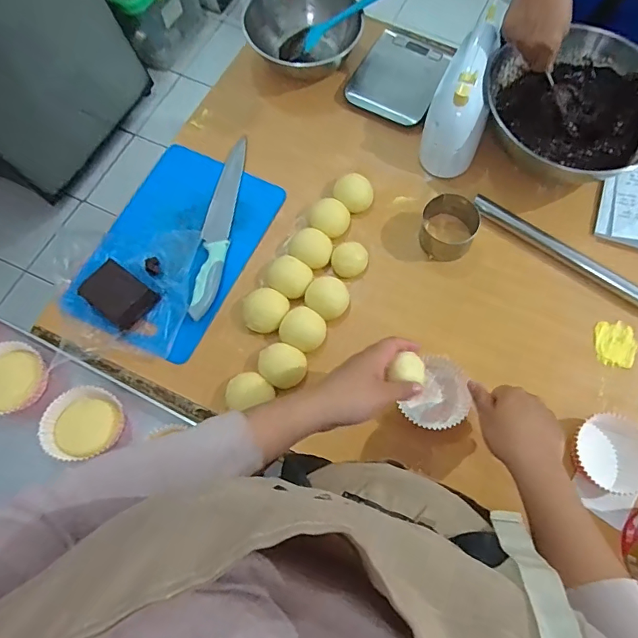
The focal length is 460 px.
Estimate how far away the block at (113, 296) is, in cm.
59.9
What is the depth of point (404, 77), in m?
0.758
